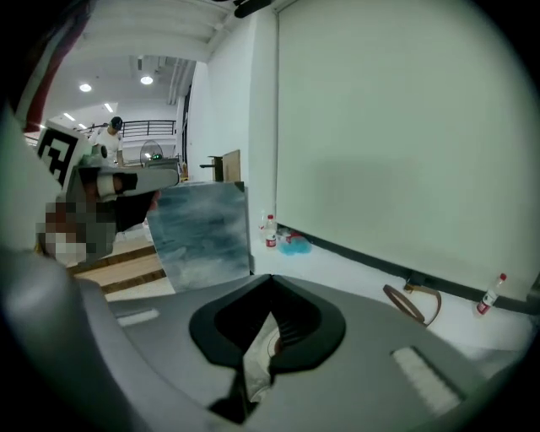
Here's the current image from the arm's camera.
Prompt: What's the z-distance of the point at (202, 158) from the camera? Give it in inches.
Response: About 53.6 in

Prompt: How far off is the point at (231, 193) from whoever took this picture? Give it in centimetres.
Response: About 66.7 cm

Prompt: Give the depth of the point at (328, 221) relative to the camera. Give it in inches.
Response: About 24.7 in

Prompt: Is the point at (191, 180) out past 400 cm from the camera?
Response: Nope

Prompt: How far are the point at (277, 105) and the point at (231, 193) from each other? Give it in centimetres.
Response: About 64.3 cm

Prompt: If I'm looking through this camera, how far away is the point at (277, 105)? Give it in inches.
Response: About 26.8 in

